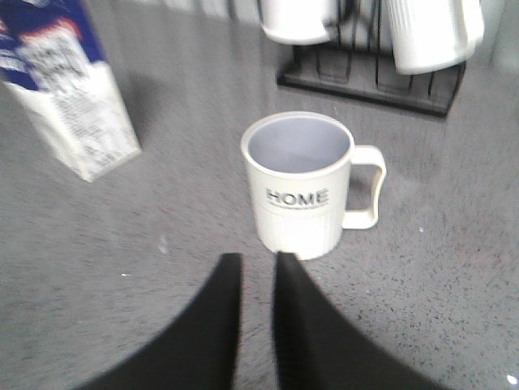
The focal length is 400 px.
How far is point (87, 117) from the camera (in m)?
0.42
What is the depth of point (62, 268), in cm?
36.2
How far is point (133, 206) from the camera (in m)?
0.42
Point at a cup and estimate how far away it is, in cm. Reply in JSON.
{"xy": [300, 153], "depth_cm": 35.0}
